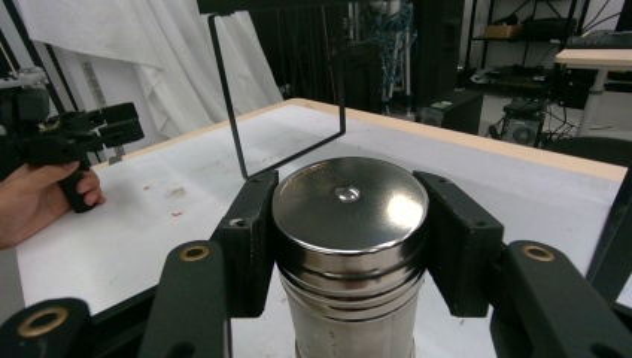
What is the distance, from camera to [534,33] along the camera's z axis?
246.8 centimetres

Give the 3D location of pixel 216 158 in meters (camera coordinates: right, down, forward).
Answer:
(-0.154, -0.030, 0.502)

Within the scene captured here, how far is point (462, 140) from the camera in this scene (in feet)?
1.70

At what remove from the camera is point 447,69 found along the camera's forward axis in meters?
2.34

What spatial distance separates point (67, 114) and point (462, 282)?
48.7 cm

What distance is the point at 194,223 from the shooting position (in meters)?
0.36

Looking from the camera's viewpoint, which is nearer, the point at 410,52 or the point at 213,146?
the point at 213,146

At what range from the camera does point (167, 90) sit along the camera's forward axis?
5.540ft

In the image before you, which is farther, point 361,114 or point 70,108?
point 70,108

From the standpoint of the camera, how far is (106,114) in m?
0.42

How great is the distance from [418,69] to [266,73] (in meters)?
1.13

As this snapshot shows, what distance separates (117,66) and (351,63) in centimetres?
128.3

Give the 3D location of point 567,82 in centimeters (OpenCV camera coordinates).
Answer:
(178.8, -67.7, 228.5)

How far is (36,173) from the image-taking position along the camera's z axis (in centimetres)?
33.5

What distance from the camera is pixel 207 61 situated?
181.9 centimetres

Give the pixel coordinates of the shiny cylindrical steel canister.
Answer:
[348,246]

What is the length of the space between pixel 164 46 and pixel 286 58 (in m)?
0.78

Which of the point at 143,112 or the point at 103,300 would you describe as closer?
the point at 103,300
